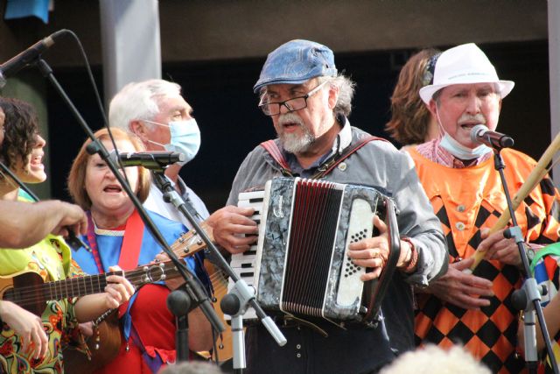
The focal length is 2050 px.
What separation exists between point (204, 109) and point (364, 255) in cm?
1073

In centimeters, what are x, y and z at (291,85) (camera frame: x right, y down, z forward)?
(5, -43, 863)

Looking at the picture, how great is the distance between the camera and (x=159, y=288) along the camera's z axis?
29.8ft

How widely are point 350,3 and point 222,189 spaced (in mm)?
2262

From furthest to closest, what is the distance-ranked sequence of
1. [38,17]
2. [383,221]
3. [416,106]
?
1. [38,17]
2. [416,106]
3. [383,221]

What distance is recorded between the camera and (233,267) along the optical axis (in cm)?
819

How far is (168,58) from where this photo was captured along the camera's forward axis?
17.2m

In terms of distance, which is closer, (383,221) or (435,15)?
(383,221)

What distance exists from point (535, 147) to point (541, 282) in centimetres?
916

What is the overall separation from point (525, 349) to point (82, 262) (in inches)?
85.0

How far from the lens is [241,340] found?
24.1 feet

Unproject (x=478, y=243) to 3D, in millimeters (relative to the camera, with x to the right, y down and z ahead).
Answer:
(881, 253, 9104)

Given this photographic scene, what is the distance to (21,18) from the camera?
16.5m

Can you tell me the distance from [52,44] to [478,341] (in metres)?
2.50

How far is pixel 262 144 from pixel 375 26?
26.0ft

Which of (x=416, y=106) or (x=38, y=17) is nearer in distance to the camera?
(x=416, y=106)

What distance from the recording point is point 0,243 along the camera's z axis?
6.80 meters

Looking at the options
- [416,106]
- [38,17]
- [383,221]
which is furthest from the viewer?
[38,17]

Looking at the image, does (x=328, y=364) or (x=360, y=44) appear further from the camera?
(x=360, y=44)

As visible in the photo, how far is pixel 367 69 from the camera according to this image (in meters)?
18.0

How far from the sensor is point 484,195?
364 inches

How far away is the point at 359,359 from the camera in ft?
26.5

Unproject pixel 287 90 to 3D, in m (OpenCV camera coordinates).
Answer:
(0.03, -0.41, 8.65)
